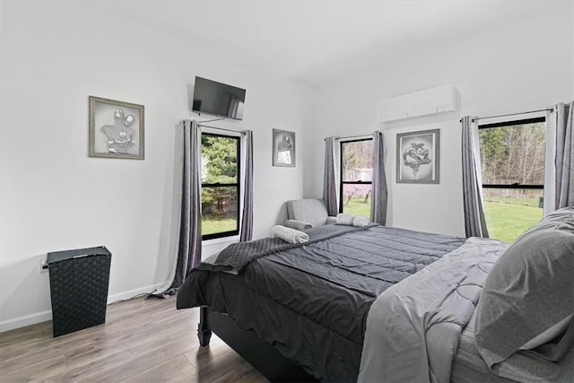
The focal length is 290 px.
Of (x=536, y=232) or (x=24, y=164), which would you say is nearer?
(x=536, y=232)

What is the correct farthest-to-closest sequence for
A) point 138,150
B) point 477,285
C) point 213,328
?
point 138,150 → point 213,328 → point 477,285

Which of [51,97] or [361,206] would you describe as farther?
[361,206]

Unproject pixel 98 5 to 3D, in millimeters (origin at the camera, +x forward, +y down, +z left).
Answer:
(2764, -1775, 1805)

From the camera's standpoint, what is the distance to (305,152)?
5.02m

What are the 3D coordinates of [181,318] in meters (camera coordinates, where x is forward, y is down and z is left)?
(2.66, 1.17, 0.97)

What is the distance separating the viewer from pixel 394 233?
297 centimetres

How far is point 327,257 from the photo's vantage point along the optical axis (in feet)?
6.56

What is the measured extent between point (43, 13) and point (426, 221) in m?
4.58

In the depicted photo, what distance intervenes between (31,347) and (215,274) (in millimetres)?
1544

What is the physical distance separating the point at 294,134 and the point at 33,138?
3.27 m

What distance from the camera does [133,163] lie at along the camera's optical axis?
122 inches

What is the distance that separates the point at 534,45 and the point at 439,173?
1561 mm

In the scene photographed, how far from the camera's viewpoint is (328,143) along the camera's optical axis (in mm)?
4711

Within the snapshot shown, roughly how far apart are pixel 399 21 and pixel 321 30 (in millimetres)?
809

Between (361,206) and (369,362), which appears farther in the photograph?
(361,206)

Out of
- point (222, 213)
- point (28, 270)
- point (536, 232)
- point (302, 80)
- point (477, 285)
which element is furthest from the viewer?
point (302, 80)

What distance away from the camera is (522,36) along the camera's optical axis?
301 cm

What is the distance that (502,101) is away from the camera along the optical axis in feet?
10.3

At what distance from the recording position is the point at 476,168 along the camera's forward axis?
3.23 meters

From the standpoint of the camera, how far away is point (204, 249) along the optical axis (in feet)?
12.2

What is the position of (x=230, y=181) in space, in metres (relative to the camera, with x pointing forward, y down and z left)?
(4.03, -0.14, 0.79)

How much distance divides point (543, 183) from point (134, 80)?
4.41 metres
